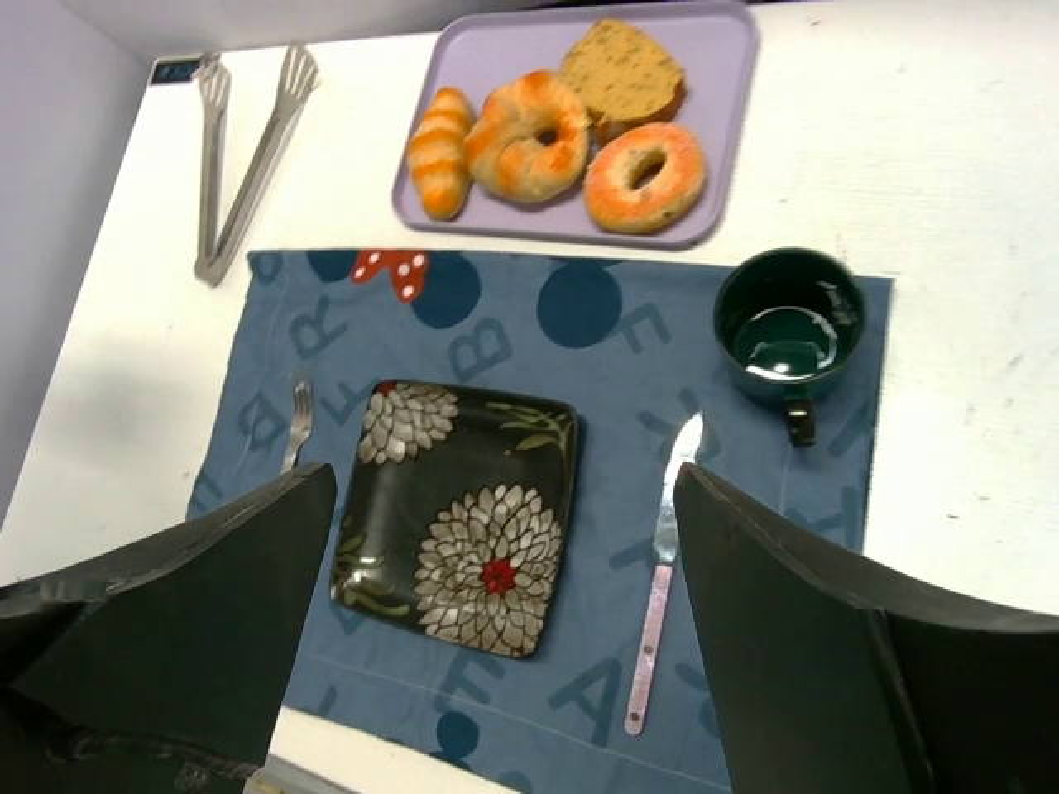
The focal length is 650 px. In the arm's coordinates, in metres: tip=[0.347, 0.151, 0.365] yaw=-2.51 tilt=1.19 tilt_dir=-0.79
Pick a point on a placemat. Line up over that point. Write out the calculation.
Placemat: pixel (608, 338)
Where the gripper would land: (691, 555)
Error right in the picture ≈ -0.053 m
Error up in the picture ≈ 0.169 m
Picture right, in the arm's axes = (cos(yaw), sin(yaw)) = (cos(-2.51), sin(-2.51)) = (-0.807, -0.590)
Picture up, in the arm's axes = (-sin(yaw), cos(yaw)) = (0.590, -0.807)
Move = error right · picture right + error up · picture up = -0.053 · (-0.807, -0.590) + 0.169 · (0.590, -0.807) = (0.142, -0.105) m
Target = tip + move = (0.347, 0.151) + (0.142, -0.105) = (0.489, 0.046) m
Distance to move = √(0.142² + (-0.105)²) = 0.177 m
Lined up before the move (within 0.02 m)? 0.177 ≥ 0.02, so no
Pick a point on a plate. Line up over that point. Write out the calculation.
Plate: pixel (460, 487)
Where the gripper would land: (691, 555)
Error right in the picture ≈ -0.178 m
Error up in the picture ≈ 0.056 m
Picture right, in the arm's axes = (cos(yaw), sin(yaw)) = (cos(-2.51), sin(-2.51)) = (-0.807, -0.590)
Picture up, in the arm's axes = (-sin(yaw), cos(yaw)) = (0.590, -0.807)
Move = error right · picture right + error up · picture up = -0.178 · (-0.807, -0.590) + 0.056 · (0.590, -0.807) = (0.177, 0.060) m
Target = tip + move = (0.347, 0.151) + (0.177, 0.060) = (0.524, 0.211) m
Distance to move = √(0.177² + 0.060²) = 0.187 m
Lined up before the move (within 0.02 m)? 0.187 ≥ 0.02, so no
